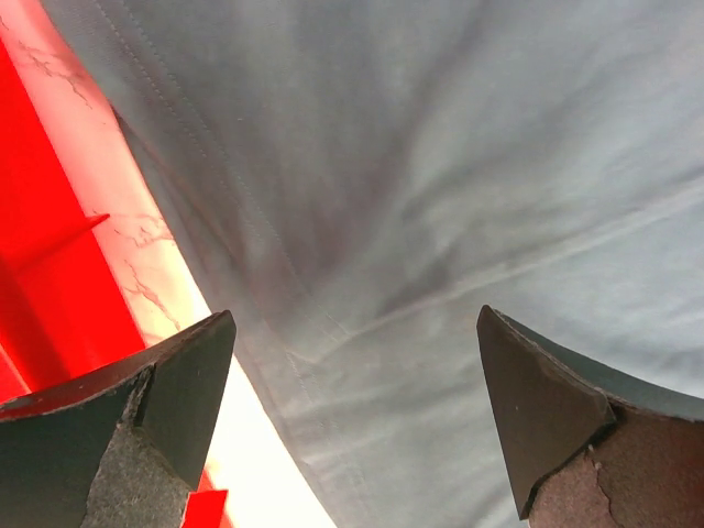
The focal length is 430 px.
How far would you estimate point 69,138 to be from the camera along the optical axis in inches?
6.08

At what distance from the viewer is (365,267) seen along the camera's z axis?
0.181 meters

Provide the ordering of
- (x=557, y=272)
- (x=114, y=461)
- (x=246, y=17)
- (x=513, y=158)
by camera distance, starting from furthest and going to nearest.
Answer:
1. (x=557, y=272)
2. (x=513, y=158)
3. (x=246, y=17)
4. (x=114, y=461)

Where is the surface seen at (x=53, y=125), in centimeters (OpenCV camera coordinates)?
(-10.9, -5.0, 15.2)

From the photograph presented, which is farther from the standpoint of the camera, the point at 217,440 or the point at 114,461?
the point at 217,440

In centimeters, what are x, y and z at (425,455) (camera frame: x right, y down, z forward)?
(3.5, 10.0, 22.6)

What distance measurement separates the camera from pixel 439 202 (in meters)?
0.171

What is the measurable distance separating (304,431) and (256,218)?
0.370 feet

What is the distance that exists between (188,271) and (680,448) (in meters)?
0.168

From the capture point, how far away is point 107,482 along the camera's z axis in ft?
0.246

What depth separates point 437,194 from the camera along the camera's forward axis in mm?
169

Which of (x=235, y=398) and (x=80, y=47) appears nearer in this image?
(x=80, y=47)

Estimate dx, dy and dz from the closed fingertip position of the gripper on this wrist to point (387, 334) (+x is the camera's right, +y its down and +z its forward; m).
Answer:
(0.015, 0.013, 0.045)

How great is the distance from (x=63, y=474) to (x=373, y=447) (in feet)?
0.583

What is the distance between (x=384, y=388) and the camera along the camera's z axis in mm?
207

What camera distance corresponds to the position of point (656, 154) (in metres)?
0.165

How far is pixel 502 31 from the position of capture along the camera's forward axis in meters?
0.146

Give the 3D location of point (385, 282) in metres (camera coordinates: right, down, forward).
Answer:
(0.012, 0.007, 0.184)

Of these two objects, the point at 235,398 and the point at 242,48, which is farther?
the point at 235,398

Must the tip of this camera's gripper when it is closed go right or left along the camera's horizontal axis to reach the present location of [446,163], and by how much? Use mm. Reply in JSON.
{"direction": "right", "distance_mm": 35}

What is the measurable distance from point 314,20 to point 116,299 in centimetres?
13.2

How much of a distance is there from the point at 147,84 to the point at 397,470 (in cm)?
21.3

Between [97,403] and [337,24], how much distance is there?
0.132 meters

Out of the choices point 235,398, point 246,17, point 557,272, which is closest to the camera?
point 246,17

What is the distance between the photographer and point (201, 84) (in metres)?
0.150

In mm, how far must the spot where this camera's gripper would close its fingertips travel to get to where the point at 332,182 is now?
54

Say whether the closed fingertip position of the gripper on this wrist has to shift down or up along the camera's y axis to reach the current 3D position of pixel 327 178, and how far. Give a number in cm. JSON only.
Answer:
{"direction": "up", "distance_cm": 5.2}
